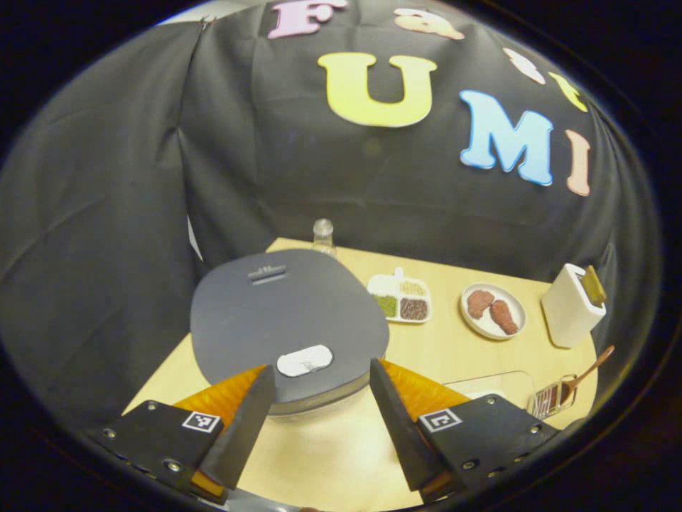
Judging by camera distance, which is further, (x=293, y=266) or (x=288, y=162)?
(x=288, y=162)

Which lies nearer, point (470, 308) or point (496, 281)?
point (470, 308)

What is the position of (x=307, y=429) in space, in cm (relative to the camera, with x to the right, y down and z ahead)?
(-4.7, 32.1, 26.5)

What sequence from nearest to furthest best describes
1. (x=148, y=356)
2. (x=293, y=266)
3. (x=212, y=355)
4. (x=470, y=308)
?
(x=212, y=355) → (x=293, y=266) → (x=470, y=308) → (x=148, y=356)

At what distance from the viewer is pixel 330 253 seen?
524mm

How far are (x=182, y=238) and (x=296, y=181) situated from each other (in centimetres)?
50.1

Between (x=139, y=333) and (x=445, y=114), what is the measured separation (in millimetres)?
1317

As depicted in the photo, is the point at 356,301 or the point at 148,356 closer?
the point at 356,301

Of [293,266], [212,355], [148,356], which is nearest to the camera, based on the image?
[212,355]

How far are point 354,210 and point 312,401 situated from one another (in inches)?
24.44

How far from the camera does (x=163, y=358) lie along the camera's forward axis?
2.066ft

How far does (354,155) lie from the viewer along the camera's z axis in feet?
2.002

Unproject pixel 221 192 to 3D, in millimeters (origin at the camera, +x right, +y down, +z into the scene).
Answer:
(-433, -269, 718)

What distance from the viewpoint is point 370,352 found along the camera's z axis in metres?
0.217

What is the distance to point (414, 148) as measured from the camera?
1.861 feet

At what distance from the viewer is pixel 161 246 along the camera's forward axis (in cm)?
62.8

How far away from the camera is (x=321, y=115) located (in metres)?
0.553

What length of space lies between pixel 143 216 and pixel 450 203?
100.4 cm

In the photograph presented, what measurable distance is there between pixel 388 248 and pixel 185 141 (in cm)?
88.3

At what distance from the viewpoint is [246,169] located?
67.5 cm

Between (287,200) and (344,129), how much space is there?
0.327 metres

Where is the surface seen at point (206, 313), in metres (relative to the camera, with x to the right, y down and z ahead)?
(-0.177, 0.086, 0.253)

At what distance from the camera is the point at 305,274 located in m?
0.328
